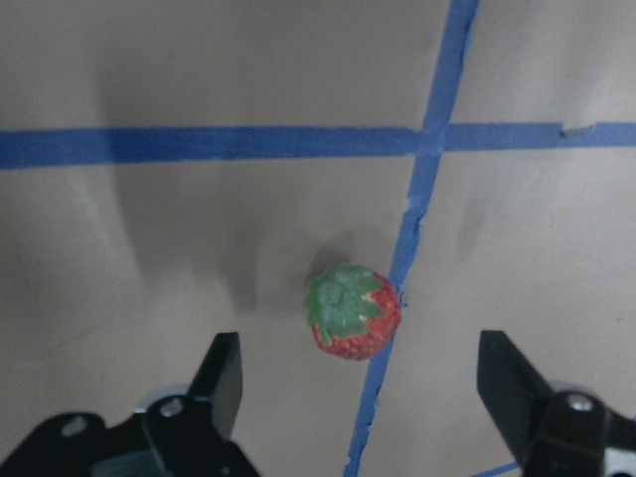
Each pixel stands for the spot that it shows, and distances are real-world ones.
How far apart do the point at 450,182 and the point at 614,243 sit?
4.23 inches

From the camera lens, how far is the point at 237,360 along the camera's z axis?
14.0 cm

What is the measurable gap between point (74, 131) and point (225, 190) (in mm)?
41

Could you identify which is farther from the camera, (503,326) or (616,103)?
(503,326)

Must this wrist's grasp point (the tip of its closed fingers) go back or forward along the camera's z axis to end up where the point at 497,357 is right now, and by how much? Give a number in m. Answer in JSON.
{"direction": "back", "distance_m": 0.028}

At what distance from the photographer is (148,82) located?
4.50 inches

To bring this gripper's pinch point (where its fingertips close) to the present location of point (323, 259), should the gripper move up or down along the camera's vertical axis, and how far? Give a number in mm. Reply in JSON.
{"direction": "up", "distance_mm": 31}

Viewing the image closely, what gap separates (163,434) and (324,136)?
0.09 metres

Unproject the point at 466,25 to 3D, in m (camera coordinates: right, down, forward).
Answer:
(0.041, -0.061, 0.134)

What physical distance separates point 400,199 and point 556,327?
5.32 inches

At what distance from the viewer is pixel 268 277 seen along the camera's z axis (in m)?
0.16

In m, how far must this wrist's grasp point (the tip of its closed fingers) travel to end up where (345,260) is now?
0.03

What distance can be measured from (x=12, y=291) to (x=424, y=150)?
0.428 ft

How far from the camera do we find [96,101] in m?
0.11

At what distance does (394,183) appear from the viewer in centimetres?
15.5

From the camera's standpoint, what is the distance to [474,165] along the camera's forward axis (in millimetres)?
163

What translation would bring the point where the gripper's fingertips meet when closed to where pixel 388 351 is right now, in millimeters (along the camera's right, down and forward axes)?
(16, 11, 43)

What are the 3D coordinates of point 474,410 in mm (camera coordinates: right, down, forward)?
(82, 96, 257)

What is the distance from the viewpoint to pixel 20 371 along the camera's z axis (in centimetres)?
14.5

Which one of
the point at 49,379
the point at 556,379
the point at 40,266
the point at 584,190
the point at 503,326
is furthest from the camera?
the point at 556,379

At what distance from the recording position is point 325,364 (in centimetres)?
19.3

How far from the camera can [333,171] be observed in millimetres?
145

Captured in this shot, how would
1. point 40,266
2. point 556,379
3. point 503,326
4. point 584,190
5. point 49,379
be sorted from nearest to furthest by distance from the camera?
point 40,266 < point 49,379 < point 584,190 < point 503,326 < point 556,379

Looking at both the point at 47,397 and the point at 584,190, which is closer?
the point at 47,397

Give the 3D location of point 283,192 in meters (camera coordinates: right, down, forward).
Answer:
(-0.013, -0.014, 0.143)

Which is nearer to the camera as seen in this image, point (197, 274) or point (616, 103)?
point (197, 274)
